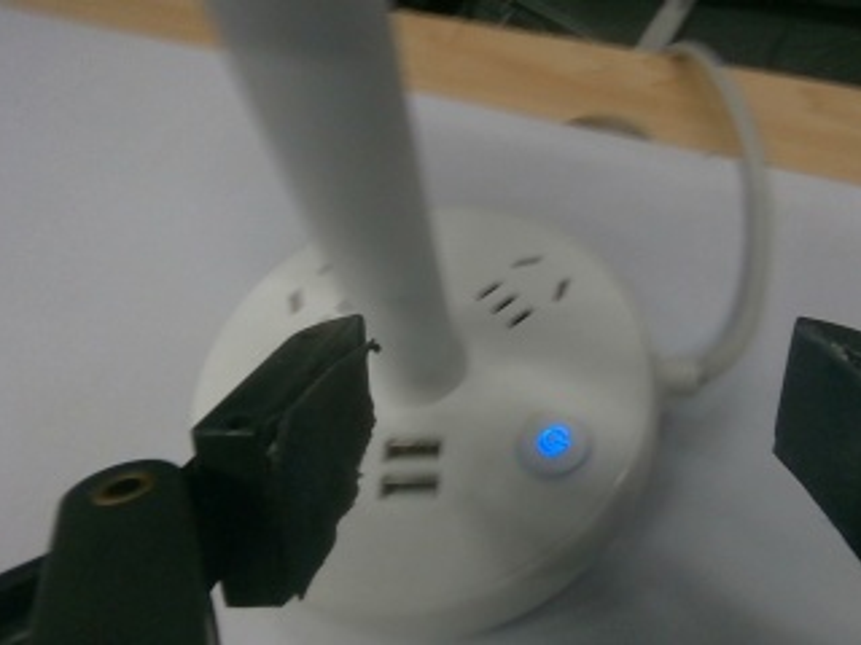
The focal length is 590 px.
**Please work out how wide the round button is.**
1.6 cm

